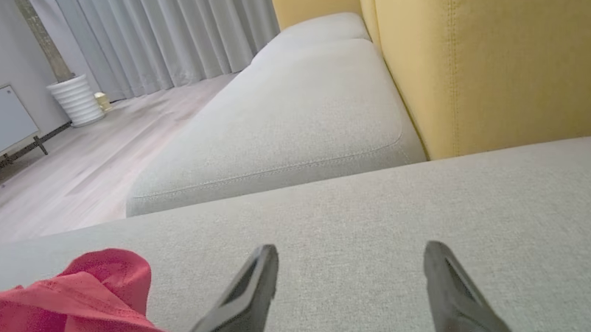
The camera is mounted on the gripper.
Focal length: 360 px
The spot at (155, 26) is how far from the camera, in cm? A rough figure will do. 386 centimeters
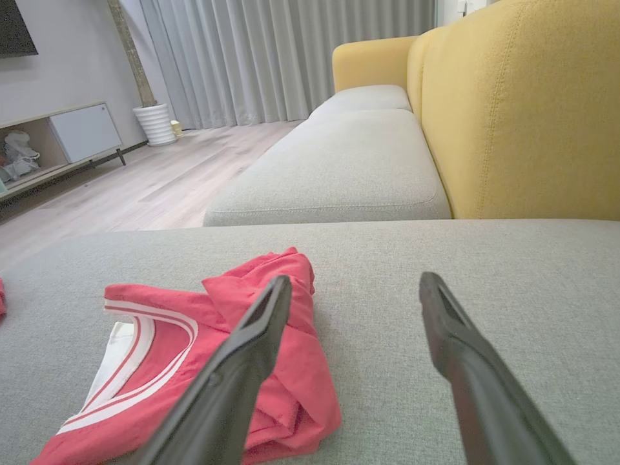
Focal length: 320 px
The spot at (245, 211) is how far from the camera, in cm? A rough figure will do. 72 centimeters
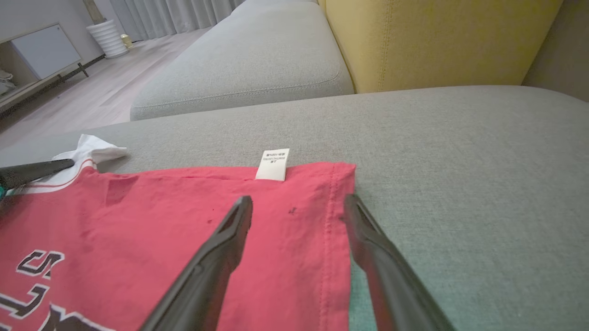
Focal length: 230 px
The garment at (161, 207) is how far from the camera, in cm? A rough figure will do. 20 centimeters
